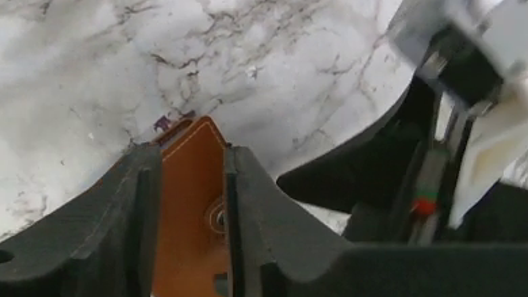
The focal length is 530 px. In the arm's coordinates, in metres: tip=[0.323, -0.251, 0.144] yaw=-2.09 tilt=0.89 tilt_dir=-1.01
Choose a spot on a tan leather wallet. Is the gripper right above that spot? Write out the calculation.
Tan leather wallet: pixel (191, 233)
Going straight down, the gripper lands at: (70, 101)
Offset right in the image ≈ 0.057 m
Offset up in the image ≈ -0.073 m
Image right, in the arm's axes = (cos(yaw), sin(yaw)) = (cos(-2.09), sin(-2.09)) = (-0.496, -0.868)
Image up, in the arm's axes = (-sin(yaw), cos(yaw)) = (0.868, -0.496)
Move = offset right × image right + offset up × image up = 0.057 × (-0.496, -0.868) + (-0.073) × (0.868, -0.496) = (-0.092, -0.013) m
New position = tip + move = (0.323, -0.251) + (-0.092, -0.013) = (0.231, -0.264) m
Distance to move = √((-0.092)² + (-0.013)²) = 0.093 m
Lined up (within 0.02 m)? 0.093 ≥ 0.02, so no
